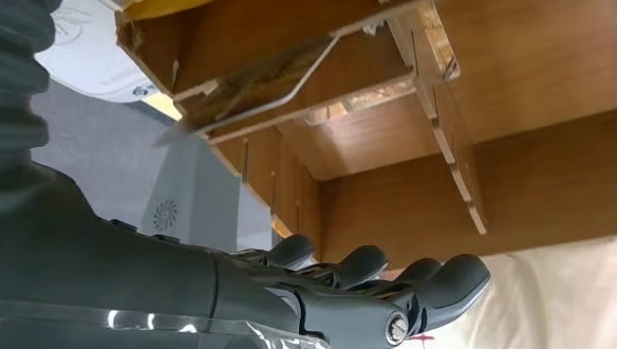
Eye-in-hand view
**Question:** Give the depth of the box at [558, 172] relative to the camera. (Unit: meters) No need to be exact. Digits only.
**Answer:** 0.22

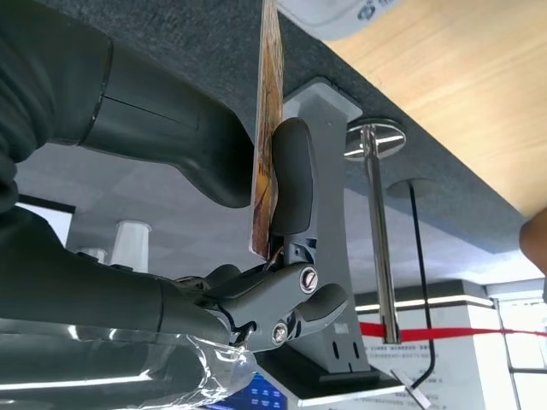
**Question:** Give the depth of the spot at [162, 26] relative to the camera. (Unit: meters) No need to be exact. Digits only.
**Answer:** 1.14

